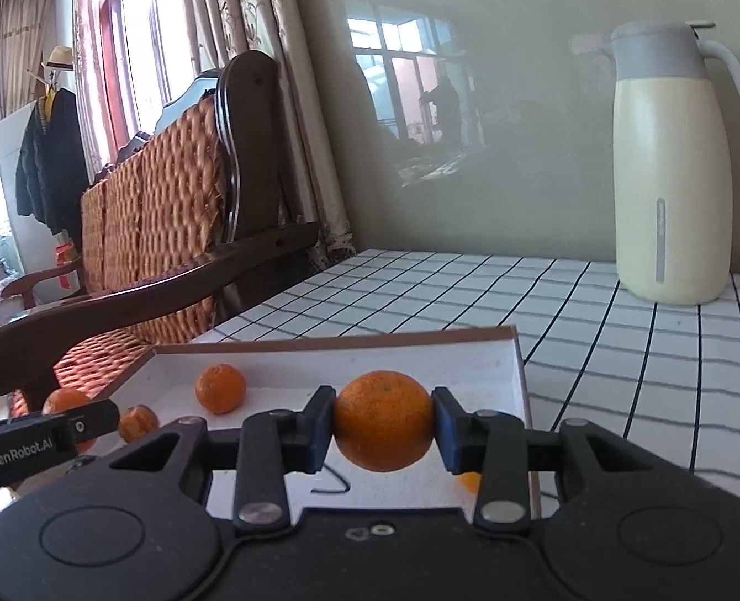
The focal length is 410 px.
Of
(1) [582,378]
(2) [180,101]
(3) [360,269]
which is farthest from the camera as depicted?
(2) [180,101]

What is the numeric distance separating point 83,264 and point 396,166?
1.759 metres

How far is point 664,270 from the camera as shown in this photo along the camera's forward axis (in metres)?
0.312

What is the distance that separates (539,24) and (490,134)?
176mm

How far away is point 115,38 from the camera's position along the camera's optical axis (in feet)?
4.779

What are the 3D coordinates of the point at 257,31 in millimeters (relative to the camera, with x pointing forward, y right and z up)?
(641, -217, 507)

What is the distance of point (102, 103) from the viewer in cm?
149.9

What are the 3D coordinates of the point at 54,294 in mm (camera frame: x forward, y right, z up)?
(1928, -1878, 32)

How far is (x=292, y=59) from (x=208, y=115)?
0.180 meters

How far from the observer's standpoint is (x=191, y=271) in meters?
0.548

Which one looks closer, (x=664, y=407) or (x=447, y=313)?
(x=664, y=407)

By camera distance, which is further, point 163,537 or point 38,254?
point 38,254

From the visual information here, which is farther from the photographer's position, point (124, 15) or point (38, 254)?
point (38, 254)

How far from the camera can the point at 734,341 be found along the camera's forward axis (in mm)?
242

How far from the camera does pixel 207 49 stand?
71.7 cm

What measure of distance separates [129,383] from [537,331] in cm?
37.3

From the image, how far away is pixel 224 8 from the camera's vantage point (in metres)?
0.644

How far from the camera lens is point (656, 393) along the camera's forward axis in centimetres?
22.9

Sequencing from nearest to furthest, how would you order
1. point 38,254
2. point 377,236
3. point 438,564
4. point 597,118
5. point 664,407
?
point 438,564, point 664,407, point 597,118, point 377,236, point 38,254

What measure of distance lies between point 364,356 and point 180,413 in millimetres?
175

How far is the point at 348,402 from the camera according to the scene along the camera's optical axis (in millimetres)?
121

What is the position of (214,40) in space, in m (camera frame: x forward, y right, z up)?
(0.697, -0.331, 0.543)

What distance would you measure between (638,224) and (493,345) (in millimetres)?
202
